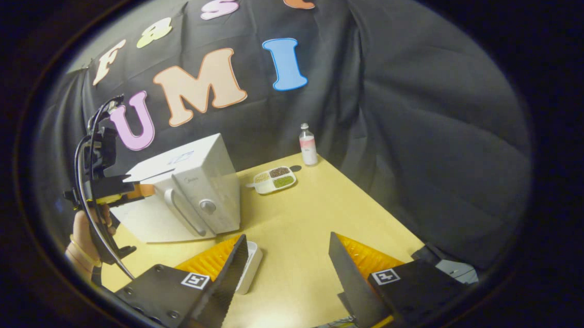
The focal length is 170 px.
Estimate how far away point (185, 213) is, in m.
0.335
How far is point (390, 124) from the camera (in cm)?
68.9
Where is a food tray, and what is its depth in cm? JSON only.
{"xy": [275, 179], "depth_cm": 63.8}
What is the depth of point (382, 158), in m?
0.840
